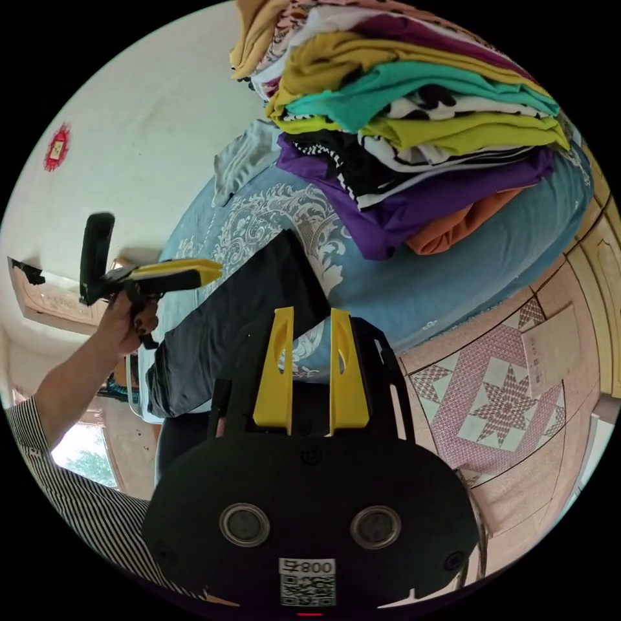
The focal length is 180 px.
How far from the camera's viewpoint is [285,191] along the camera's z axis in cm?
37.0

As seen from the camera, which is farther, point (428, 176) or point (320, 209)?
point (320, 209)

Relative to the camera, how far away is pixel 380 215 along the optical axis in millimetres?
163

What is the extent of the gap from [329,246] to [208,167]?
1039mm

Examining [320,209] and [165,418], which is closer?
[320,209]

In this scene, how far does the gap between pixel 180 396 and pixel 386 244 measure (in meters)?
0.687

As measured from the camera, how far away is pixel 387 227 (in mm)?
155

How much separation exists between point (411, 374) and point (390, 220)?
30.02 inches

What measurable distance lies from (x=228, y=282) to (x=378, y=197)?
0.365 m

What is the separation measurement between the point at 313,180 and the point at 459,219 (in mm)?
244

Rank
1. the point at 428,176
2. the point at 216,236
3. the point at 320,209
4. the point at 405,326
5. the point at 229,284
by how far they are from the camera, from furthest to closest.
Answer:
the point at 216,236, the point at 229,284, the point at 320,209, the point at 405,326, the point at 428,176

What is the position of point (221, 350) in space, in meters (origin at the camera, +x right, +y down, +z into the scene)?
(-0.203, 0.075, 0.368)

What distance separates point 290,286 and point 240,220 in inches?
12.92

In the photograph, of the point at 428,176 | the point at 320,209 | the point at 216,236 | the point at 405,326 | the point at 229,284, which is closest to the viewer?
the point at 428,176

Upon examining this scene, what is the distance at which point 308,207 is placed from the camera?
32.3 cm

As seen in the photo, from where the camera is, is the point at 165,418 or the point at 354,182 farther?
the point at 165,418

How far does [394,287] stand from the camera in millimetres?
216

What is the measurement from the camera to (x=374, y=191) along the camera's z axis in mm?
141

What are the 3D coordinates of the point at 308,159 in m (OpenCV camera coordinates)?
(-0.010, -0.287, 0.261)

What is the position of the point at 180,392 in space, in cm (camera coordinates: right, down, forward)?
(-43.8, 25.1, 47.5)

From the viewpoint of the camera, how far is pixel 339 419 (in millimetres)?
61

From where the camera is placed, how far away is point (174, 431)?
0.483 meters

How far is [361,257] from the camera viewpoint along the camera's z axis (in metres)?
0.241
